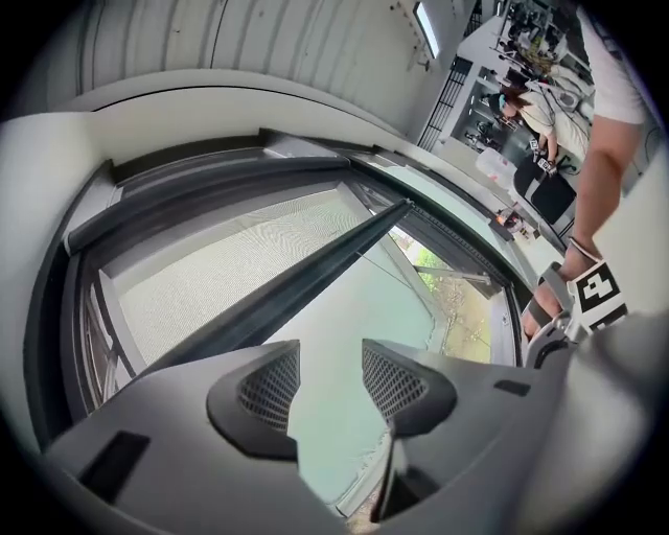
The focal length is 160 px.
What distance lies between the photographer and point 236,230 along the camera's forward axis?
1.136 feet

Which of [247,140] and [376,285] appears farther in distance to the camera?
[247,140]

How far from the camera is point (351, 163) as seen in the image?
570mm

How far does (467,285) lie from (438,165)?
2771 mm

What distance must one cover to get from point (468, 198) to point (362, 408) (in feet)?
8.095

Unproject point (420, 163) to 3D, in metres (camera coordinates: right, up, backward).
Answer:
(1.567, 1.851, -2.333)

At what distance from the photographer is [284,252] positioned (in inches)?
15.47

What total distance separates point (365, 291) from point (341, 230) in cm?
22.0

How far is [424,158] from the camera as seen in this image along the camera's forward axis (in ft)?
7.341

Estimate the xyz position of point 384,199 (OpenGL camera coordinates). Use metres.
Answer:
(0.191, 0.255, -0.555)

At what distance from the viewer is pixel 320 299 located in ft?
1.283

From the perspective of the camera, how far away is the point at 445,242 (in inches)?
19.25

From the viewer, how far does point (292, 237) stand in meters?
0.421

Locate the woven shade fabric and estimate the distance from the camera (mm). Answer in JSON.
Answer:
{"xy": [229, 272], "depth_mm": 306}

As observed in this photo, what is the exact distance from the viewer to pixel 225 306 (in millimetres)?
276

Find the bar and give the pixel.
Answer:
(283, 299)

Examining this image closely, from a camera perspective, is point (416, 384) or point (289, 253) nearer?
point (416, 384)

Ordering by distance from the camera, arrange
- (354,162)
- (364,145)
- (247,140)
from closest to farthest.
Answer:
(354,162) → (247,140) → (364,145)

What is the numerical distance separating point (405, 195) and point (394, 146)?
110.05 inches
